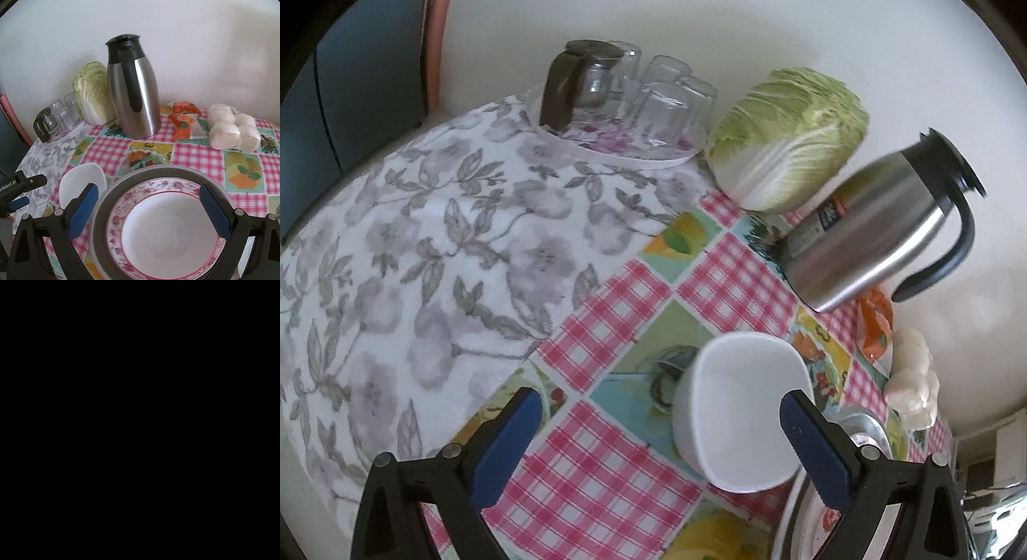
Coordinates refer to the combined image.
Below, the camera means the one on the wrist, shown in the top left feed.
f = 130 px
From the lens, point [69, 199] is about 224 mm away.
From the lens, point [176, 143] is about 335 mm away.
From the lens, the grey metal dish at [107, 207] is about 187 mm away.
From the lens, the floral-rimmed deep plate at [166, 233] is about 169 mm away.
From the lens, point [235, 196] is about 203 mm away.
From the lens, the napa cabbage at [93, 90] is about 335 mm away.
